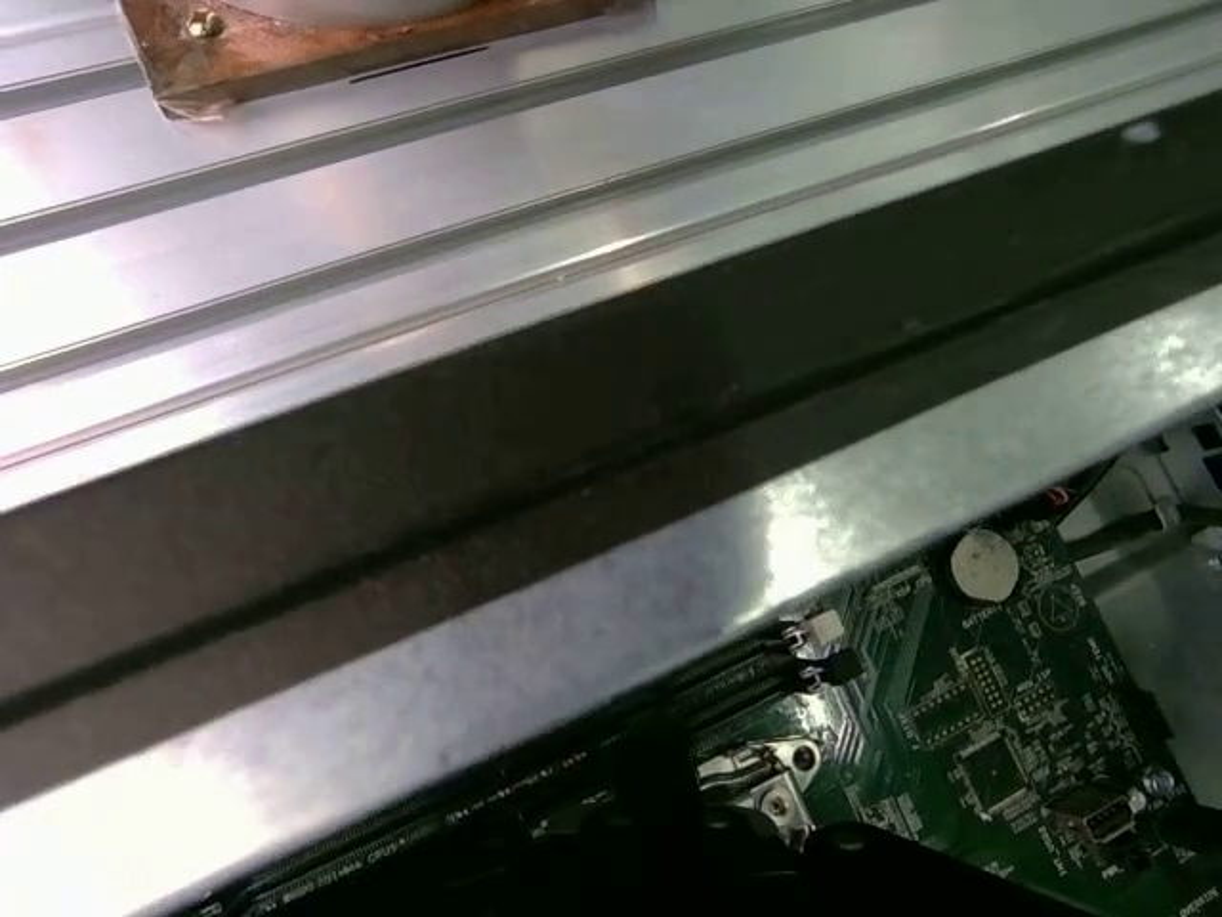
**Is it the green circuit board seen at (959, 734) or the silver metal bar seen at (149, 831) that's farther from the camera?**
The green circuit board.

